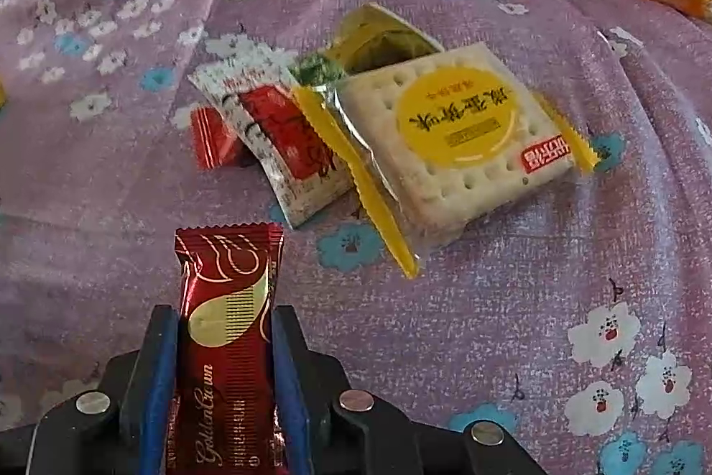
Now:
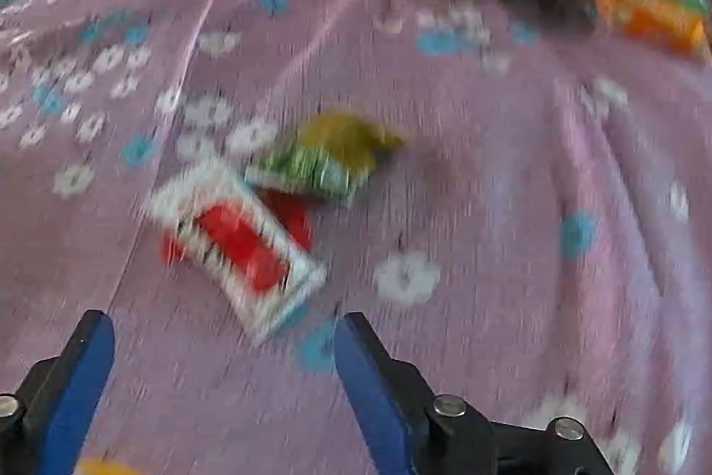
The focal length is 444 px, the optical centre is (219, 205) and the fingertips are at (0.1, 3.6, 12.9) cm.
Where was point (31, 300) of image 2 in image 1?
[39, 211]
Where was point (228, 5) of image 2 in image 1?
out of view
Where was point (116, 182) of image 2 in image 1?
[133, 105]
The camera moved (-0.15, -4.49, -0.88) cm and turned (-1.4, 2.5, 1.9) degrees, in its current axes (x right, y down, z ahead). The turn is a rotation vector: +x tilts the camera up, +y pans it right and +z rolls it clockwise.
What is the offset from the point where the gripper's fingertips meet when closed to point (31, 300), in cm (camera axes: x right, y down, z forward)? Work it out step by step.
Match in image 1: (39, 211)
Lens distortion: too large to triangulate
Estimated depth ≈ 20.3 cm
Right of the camera ≈ -9.3 cm
Down from the camera ≈ 4.7 cm
Offset = (right, down, depth) − fingertips = (-9.3, 4.7, 20.3) − (0.1, 3.6, 12.9) = (-9.4, 1.1, 7.4) cm
Would closing now pinch that exact spot? no
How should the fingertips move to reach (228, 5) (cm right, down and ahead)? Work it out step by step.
Match in image 1: out of view, so can't triangulate
Estimated depth ≈ 30.4 cm
Right of the camera ≈ 0.6 cm
Down from the camera ≈ -14.8 cm
Offset = (right, down, depth) − fingertips = (0.6, -14.8, 30.4) − (0.1, 3.6, 12.9) = (0.5, -18.4, 17.5) cm
Would closing now pinch that exact spot? no
